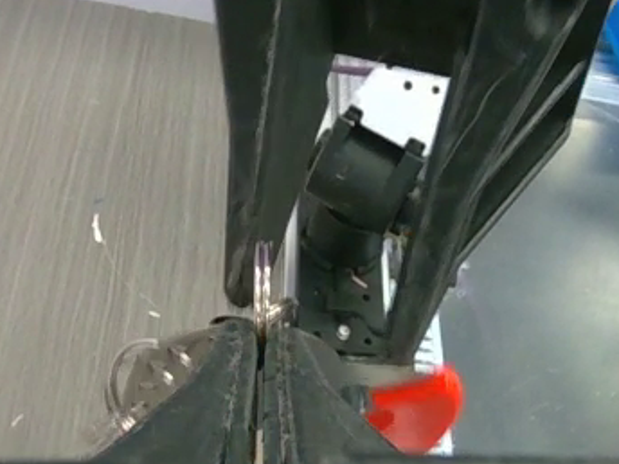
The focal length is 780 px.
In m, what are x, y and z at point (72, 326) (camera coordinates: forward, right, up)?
(0.555, -0.172, -0.069)

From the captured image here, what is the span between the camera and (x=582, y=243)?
0.725 metres

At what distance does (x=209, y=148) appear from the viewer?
0.693 metres

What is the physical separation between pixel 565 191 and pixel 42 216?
48.5 centimetres

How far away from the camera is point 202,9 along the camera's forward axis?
0.806 metres

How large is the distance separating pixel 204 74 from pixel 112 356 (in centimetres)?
31.8

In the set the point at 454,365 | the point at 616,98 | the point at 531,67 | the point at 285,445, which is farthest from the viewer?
the point at 616,98

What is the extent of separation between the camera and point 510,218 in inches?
28.54

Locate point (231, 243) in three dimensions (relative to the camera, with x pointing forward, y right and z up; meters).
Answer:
(0.173, -0.018, -0.003)

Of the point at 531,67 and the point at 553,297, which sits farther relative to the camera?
the point at 553,297

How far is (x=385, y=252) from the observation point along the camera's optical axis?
0.652 metres

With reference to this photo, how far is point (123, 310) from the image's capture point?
57.2 cm

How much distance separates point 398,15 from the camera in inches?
7.48

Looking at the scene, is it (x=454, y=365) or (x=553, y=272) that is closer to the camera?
(x=454, y=365)

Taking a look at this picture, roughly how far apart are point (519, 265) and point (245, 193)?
1.840 feet

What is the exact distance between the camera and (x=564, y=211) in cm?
74.6

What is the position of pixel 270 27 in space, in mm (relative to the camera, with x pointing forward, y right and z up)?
(156, -8, 41)

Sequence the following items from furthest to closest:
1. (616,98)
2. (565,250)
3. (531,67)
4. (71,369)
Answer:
(616,98), (565,250), (71,369), (531,67)

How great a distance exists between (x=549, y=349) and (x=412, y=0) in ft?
1.679

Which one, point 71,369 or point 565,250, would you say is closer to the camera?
point 71,369

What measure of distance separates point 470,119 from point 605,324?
0.576 metres

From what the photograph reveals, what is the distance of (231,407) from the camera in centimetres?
9.8

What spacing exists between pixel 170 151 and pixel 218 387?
59.2cm
